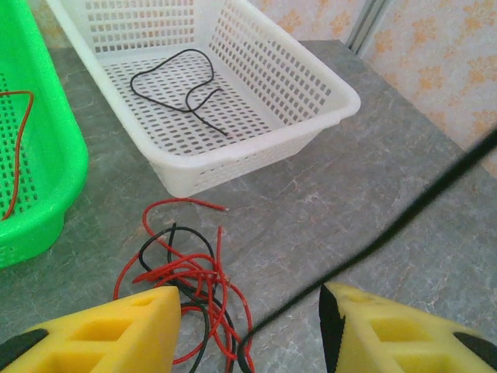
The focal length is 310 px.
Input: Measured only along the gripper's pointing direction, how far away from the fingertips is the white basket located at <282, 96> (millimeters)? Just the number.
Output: 377
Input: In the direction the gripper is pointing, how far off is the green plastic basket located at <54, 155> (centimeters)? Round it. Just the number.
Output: 18
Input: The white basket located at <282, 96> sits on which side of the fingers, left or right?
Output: right
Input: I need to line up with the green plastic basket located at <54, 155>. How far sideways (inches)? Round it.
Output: 7 left
